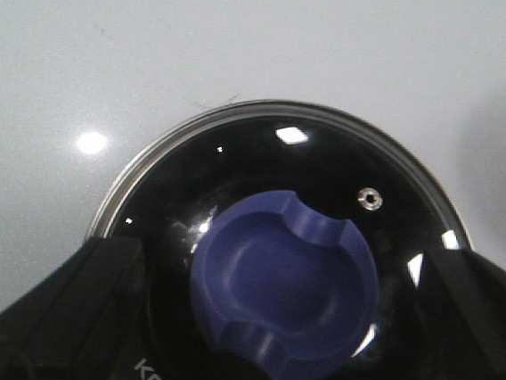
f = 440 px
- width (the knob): 5.8 cm.
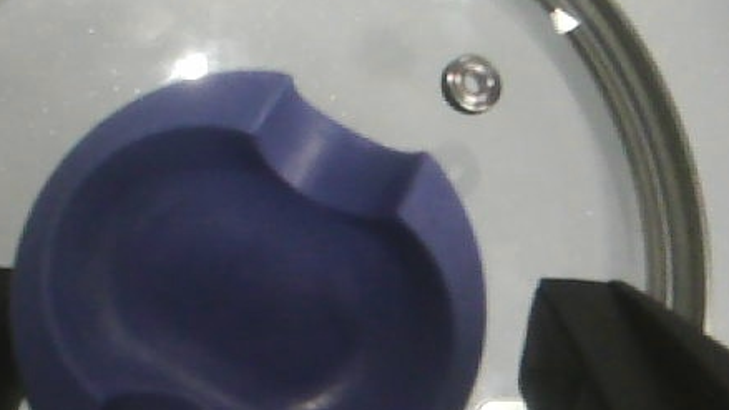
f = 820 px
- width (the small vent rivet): 1.1 cm.
